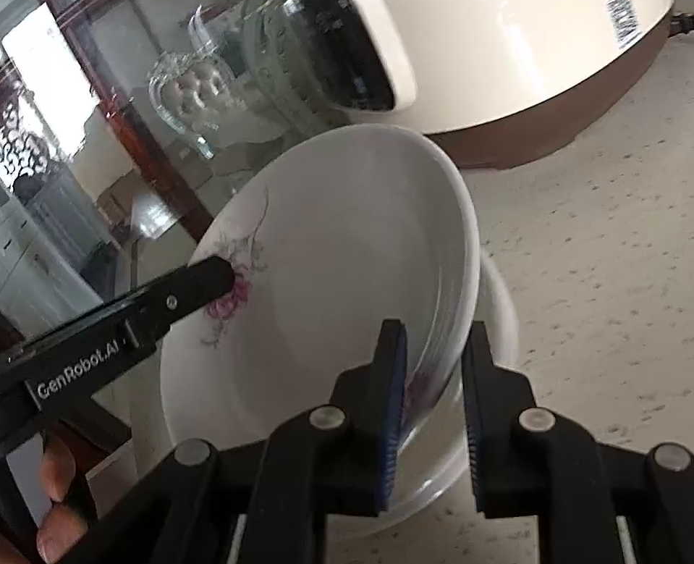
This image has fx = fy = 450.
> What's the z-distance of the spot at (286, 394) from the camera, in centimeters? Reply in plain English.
The z-distance from the camera to the spot at (286, 394) is 17.1 cm.
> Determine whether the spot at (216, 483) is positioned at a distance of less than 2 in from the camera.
no
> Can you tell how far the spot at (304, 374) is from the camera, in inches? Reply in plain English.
In this image, the depth of the spot at (304, 374) is roughly 6.7 in.
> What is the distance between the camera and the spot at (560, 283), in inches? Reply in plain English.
The distance from the camera to the spot at (560, 283) is 6.8 in.
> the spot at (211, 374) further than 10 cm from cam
yes
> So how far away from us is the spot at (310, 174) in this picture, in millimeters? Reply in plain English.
Along the camera's viewing axis, the spot at (310, 174) is 188 mm out.
